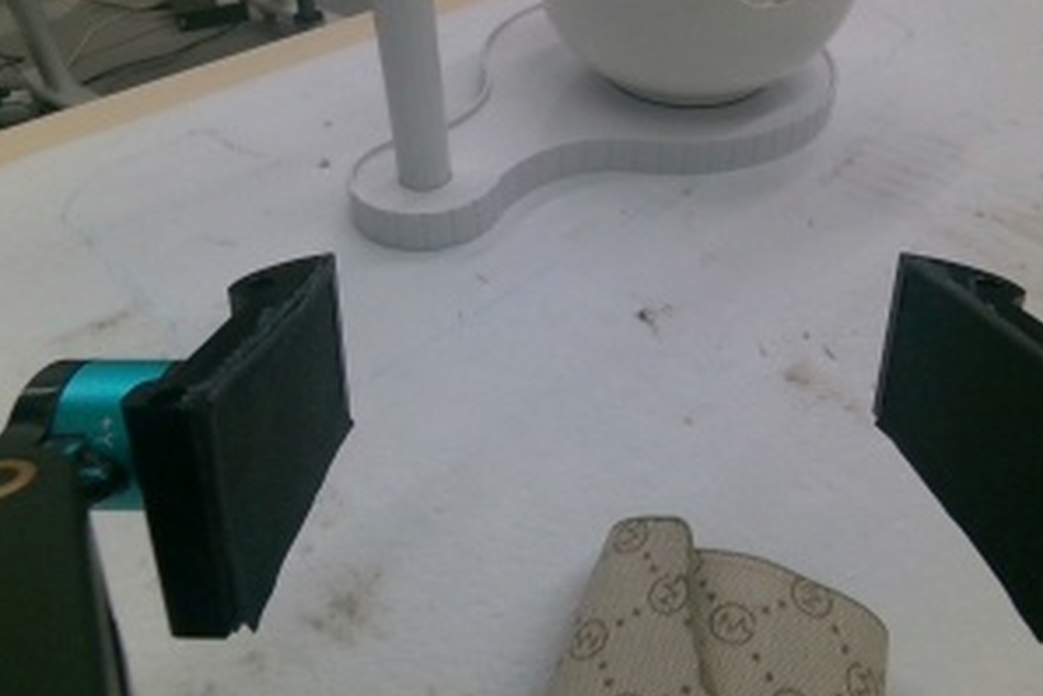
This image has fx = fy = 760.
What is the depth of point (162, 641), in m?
0.17
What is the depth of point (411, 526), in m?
0.19
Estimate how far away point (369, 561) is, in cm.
18.4
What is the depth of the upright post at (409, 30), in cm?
24.4
